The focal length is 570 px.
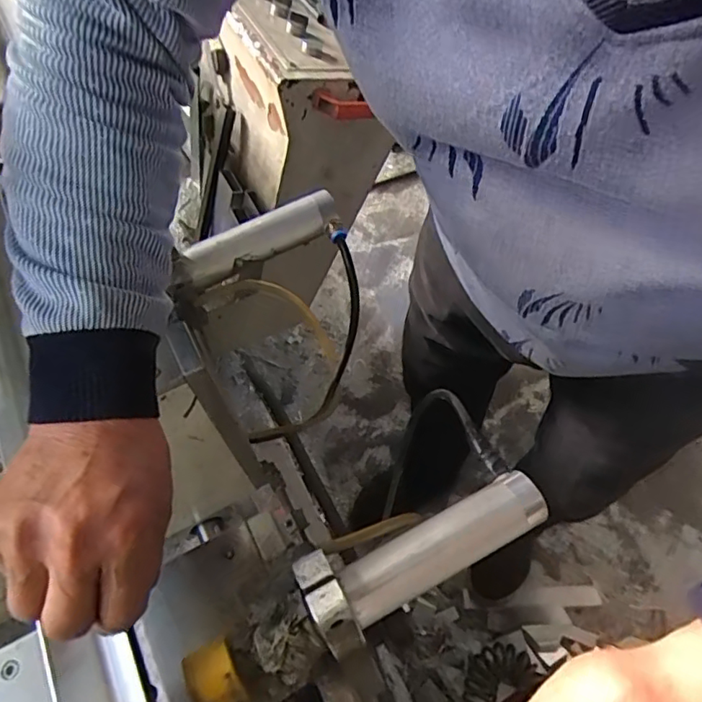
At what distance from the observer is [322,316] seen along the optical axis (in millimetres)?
1475

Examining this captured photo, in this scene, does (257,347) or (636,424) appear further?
(257,347)

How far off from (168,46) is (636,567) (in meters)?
1.235

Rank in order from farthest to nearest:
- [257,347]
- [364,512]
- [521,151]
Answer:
[257,347]
[364,512]
[521,151]

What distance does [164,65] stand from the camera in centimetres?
33.7

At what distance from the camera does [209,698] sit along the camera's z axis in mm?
314

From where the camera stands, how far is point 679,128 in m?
0.207

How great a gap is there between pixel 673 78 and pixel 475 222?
0.523 ft

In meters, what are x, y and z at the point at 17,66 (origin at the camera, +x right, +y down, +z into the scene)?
(-0.187, -0.159, 0.318)

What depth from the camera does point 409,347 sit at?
2.832 feet

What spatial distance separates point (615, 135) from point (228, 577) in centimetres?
34.2

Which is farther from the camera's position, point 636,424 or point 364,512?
point 364,512

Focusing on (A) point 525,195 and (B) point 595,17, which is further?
(A) point 525,195

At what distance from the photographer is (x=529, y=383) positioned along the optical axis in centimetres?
135.3

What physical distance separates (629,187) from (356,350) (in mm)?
1195

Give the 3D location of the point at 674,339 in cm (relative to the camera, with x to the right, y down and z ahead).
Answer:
(19.8, -0.7, 34.6)

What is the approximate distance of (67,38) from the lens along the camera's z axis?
30.9 cm

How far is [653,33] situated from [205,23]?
25.1cm

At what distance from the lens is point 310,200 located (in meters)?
0.487

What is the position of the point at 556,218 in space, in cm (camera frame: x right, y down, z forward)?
(11.0, -7.2, 30.6)

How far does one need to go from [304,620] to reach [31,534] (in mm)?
156

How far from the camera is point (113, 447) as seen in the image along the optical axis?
0.293 metres

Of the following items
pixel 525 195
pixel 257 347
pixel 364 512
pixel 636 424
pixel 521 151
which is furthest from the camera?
pixel 257 347
